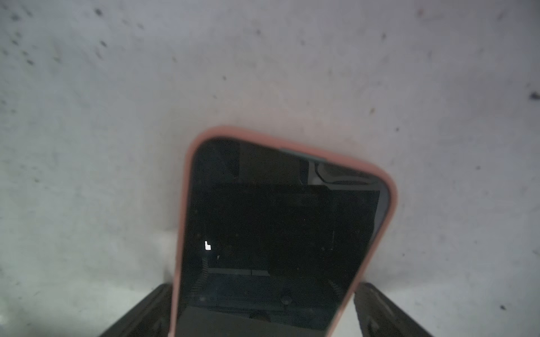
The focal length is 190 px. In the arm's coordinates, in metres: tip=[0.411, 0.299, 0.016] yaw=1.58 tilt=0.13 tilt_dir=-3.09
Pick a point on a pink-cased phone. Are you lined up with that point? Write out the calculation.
Pink-cased phone: at (233, 132)
Where the gripper would land: (267, 284)
Offset right in the picture ≈ -0.013 m
Offset up in the picture ≈ 0.071 m
Picture right, in the arm's axes = (cos(yaw), sin(yaw)) = (cos(1.58), sin(1.58)) = (-0.009, 1.000)
Picture up, in the arm's axes = (-sin(yaw), cos(yaw)) = (-1.000, -0.009)
Move = offset right × picture right + offset up × picture up = -0.013 × (-0.009, 1.000) + 0.071 × (-1.000, -0.009) = (-0.071, -0.014) m
New position = tip + move = (0.411, 0.299) + (-0.071, -0.014) = (0.340, 0.285) m
Length of the move = √((-0.071)² + (-0.014)²) = 0.072 m
Lined up (within 0.02 m)? 0.072 ≥ 0.02, so no
